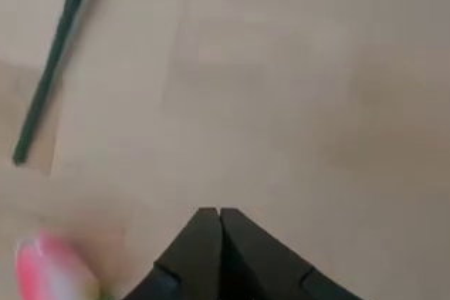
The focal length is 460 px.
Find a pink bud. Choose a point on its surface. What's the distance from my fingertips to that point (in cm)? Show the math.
Where the fingertips would meet: at (221, 223), depth ~ 10.9 cm
Pink bud: at (53, 276), depth ~ 19.5 cm
Ahead = object depth - fingertip depth = 19.5 - 10.9 = 8.6 cm
Right of the fingertips ~ -6.3 cm
Down from the fingertips ~ 3.7 cm
Total distance = sqrt(ahead**2 + right**2 + down**2) = sqrt(8.6**2 + (-6.3)**2 + 3.7**2) = 11.3 cm
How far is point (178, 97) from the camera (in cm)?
18.8
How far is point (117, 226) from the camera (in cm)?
20.8
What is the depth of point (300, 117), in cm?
16.7
